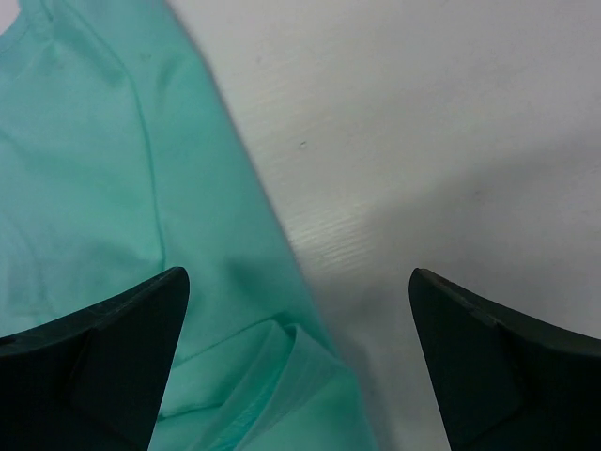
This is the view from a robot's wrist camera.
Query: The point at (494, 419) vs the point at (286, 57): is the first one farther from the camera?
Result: No
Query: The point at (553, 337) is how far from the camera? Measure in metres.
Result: 0.075
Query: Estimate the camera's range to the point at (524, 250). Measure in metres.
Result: 0.160
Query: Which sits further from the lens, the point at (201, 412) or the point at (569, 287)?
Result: point at (201, 412)
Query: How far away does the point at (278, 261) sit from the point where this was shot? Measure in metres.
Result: 0.181
